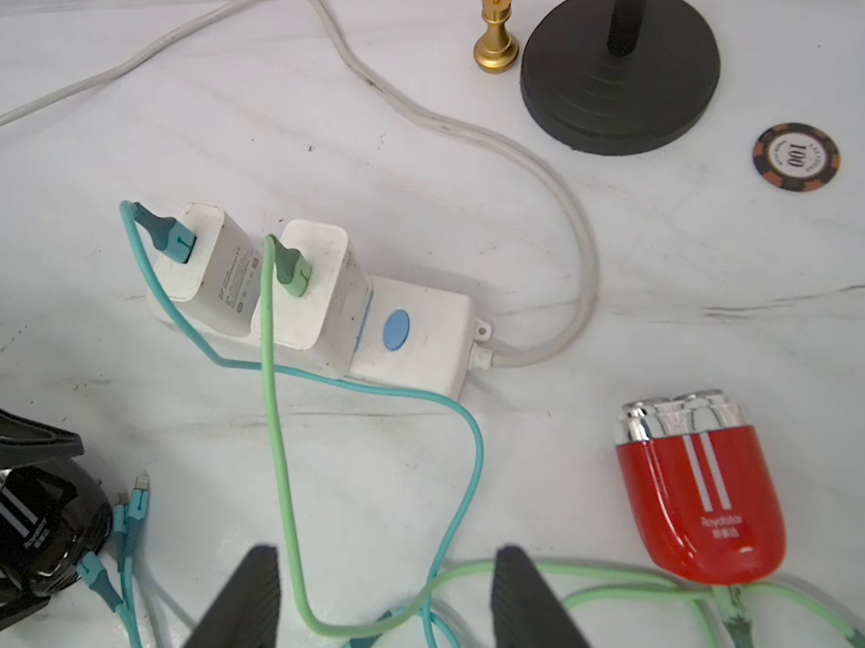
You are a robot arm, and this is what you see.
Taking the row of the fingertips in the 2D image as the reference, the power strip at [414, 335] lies above it.
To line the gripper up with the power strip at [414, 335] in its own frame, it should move 13 millimetres right and 56 millimetres down.
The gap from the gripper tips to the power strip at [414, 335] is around 178 millimetres.
